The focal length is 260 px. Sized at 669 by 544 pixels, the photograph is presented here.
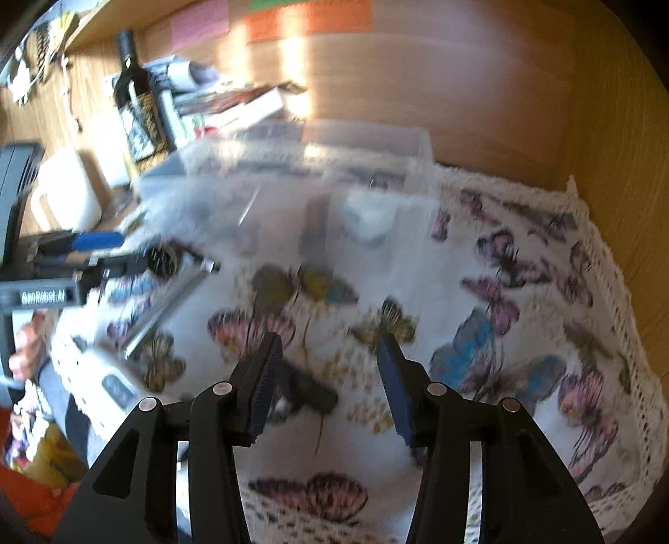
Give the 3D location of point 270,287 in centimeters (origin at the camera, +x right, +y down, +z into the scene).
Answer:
(-4.2, 0.7, 18.3)

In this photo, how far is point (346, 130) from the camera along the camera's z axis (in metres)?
0.249

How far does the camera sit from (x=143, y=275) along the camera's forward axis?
199 mm

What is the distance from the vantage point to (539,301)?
6.32 inches

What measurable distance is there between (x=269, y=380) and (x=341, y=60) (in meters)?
0.407

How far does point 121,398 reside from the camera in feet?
0.376

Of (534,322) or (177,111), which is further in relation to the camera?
(177,111)

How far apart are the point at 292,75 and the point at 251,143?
5.67 inches

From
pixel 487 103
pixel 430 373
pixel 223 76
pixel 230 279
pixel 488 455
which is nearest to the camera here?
pixel 488 455

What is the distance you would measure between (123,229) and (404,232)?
0.343 meters

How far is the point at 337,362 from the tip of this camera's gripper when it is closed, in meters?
0.021

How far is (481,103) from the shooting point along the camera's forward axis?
0.258 m

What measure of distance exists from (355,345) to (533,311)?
5.77 inches

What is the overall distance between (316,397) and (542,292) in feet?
0.656

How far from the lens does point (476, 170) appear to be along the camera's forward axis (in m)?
0.336

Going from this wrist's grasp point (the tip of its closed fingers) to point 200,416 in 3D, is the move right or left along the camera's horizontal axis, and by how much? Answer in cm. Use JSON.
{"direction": "left", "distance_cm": 3.9}

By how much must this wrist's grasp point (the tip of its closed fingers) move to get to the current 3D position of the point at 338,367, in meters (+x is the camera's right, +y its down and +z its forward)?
(0.004, 0.015, 0.013)

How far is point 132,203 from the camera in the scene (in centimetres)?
33.1

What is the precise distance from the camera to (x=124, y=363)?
5.46 inches

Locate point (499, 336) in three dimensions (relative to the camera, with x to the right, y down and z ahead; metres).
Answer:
(0.117, 0.040, 0.146)

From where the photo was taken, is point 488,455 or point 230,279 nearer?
point 488,455

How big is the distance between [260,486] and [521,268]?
254 mm

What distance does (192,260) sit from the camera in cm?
20.7

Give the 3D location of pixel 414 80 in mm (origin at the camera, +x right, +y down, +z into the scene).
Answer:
(121, -280, 273)

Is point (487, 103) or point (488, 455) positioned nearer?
point (488, 455)

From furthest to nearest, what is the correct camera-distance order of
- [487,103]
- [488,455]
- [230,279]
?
1. [487,103]
2. [230,279]
3. [488,455]

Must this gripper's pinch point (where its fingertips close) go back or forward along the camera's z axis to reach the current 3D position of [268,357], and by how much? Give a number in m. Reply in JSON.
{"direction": "back", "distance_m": 0.034}
